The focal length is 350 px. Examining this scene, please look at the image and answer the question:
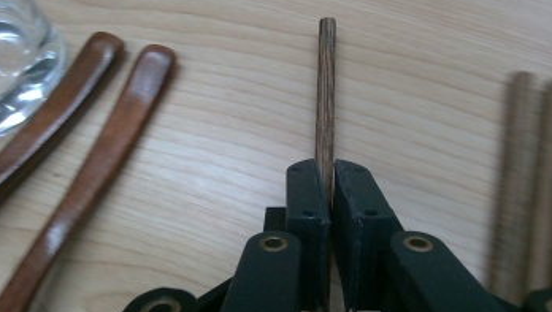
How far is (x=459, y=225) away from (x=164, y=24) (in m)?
0.14

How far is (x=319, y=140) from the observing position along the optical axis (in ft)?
0.40

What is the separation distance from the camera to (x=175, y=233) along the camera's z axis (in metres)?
0.12

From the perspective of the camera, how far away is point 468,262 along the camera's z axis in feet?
0.34

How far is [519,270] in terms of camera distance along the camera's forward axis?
0.320 feet

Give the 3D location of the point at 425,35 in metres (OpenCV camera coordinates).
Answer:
(0.063, -0.051, 0.143)

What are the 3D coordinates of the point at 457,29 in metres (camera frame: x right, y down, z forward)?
(0.077, -0.054, 0.143)

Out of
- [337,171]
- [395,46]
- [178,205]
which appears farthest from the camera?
[395,46]

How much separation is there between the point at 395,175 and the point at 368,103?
3.0 cm

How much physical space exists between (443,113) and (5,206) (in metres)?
0.16

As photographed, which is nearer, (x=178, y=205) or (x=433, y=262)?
(x=433, y=262)

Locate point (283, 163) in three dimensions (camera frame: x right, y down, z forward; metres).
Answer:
(0.003, 0.003, 0.124)

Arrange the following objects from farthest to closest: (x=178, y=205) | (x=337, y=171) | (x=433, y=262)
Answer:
(x=178, y=205), (x=337, y=171), (x=433, y=262)

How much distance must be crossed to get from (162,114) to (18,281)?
7.0cm

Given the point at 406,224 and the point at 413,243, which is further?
the point at 406,224

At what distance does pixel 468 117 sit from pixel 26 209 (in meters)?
0.16

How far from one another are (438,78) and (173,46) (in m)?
0.11

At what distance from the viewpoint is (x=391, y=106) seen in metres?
0.13

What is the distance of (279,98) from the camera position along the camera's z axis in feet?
0.44

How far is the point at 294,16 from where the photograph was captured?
0.499 feet

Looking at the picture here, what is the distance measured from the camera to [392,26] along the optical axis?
0.15m

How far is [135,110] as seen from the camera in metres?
0.13

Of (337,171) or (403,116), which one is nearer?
(337,171)
